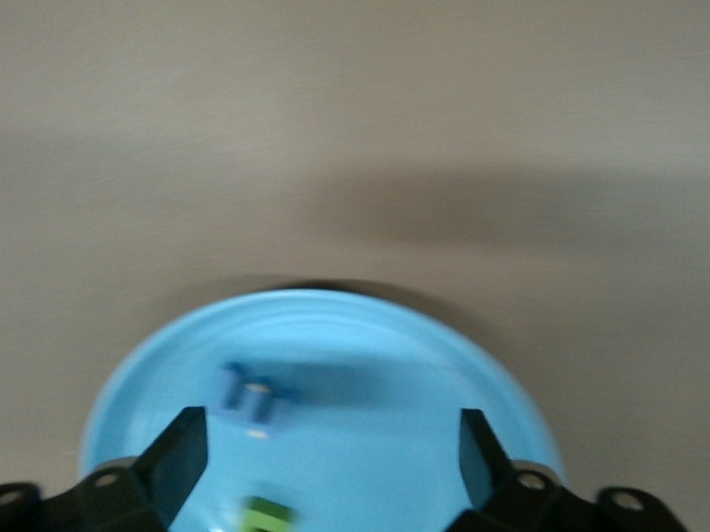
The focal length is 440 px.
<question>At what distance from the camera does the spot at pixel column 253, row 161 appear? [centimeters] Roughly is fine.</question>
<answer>18 centimeters</answer>
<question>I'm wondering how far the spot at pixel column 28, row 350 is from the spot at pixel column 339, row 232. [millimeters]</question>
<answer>157 millimeters</answer>
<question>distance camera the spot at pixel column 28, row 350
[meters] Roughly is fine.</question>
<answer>0.20 meters</answer>
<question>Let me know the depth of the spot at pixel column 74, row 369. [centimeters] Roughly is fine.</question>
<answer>20 centimeters</answer>
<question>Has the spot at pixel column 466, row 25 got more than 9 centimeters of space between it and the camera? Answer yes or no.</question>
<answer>yes</answer>
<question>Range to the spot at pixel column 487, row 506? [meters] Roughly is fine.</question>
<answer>0.09 meters</answer>
